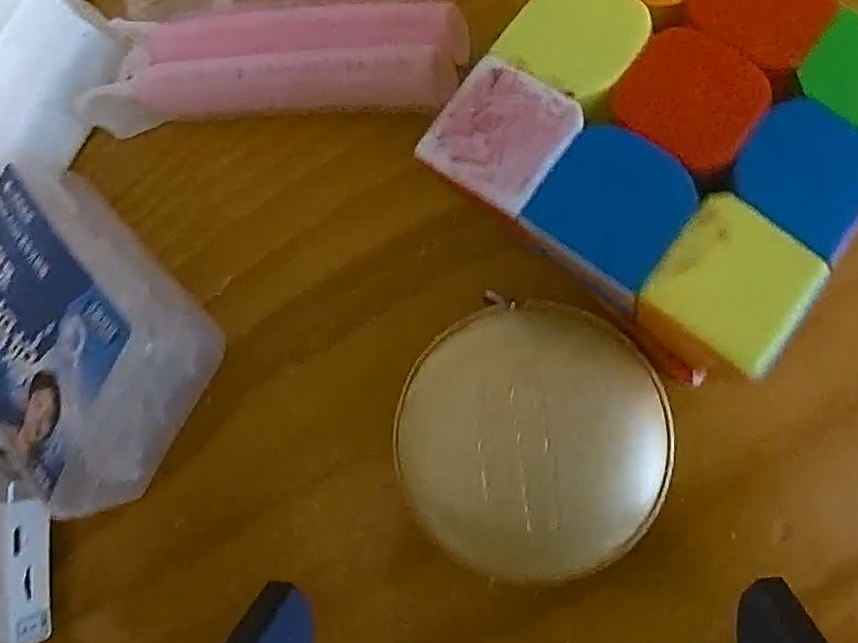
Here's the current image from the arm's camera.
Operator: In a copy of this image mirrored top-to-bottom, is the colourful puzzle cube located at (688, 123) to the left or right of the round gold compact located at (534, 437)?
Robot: right
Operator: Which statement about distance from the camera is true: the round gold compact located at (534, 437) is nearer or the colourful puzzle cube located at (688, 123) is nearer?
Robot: the colourful puzzle cube is nearer
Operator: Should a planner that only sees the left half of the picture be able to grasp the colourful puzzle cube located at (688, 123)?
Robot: no
